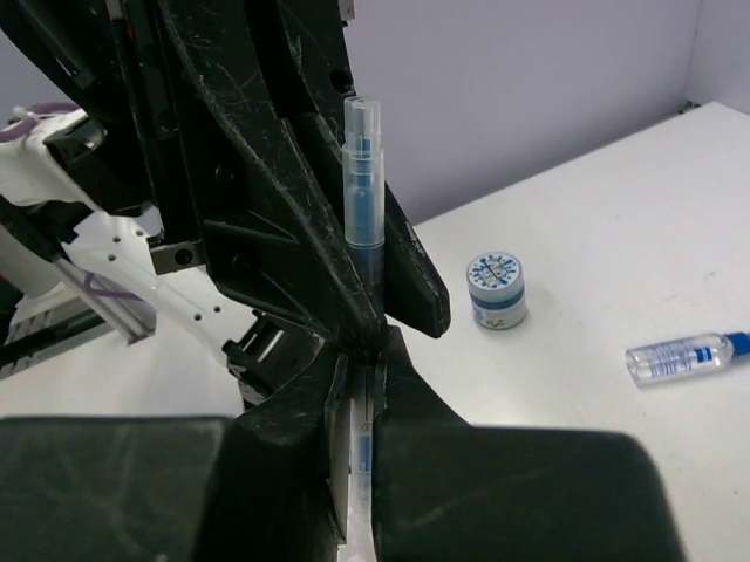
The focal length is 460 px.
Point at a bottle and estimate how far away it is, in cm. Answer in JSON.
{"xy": [675, 360], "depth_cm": 43.7}
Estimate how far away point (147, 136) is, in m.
0.145
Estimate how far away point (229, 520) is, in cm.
4.2
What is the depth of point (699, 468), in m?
0.389
